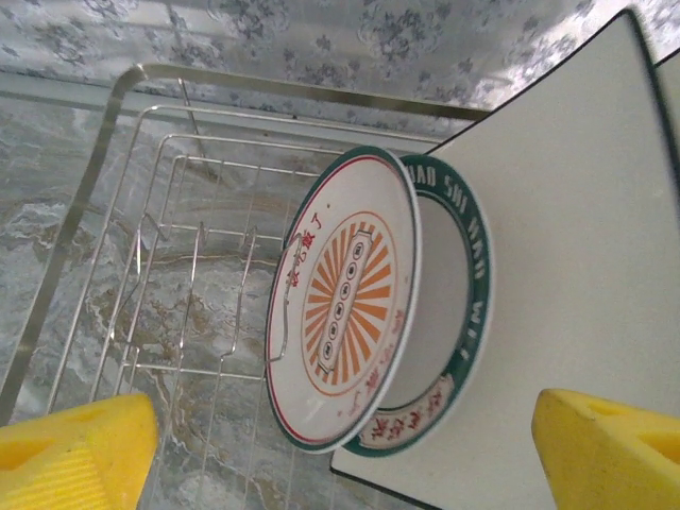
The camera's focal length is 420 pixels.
Am I, at my fingertips, closer than 20 centimetres to the green-rimmed round plate located at (452, 308)? Return a boolean. Answer: true
what's the side-to-side gap from the fingers to the large square cream plate located at (574, 255)
Use centimeters. Answer: right by 9.8
Range to the large square cream plate located at (574, 255)? Use centimeters. Leave out the unit. Answer: 17.5
How deep is the orange sunburst located at (342, 303) relative to the fingertips, in the gripper's pointing direction? Use centimeters. Leave out the unit. Answer: 14.5
